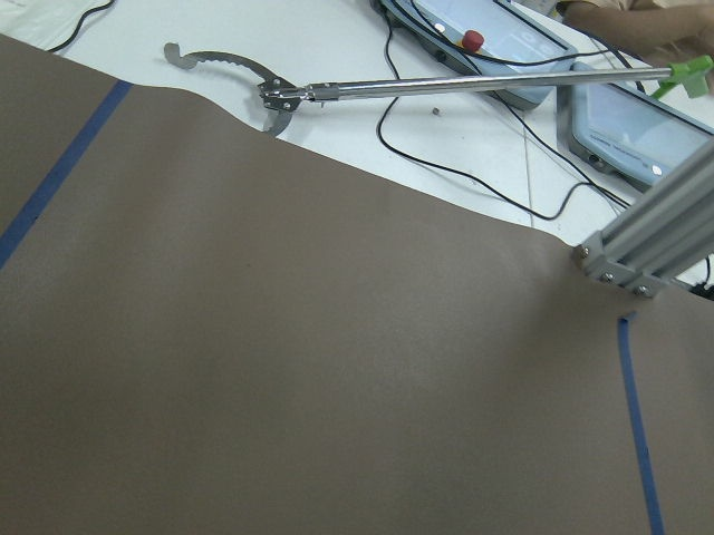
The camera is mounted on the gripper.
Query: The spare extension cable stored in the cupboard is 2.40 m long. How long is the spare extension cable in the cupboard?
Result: 2.40 m
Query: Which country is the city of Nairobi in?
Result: Kenya
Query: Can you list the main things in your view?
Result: I can see a brown surface with blue strips, a metal reaching tool with a green end, black cables, blue-grey devices with screens, a red button, a metal post and part of a person's arm.
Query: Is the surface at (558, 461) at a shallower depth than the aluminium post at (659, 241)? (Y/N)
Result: Y.
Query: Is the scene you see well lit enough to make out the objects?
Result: Yes, it's lit well enough
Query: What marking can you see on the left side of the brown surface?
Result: There is a straight strip of blue tape running diagonally across it.
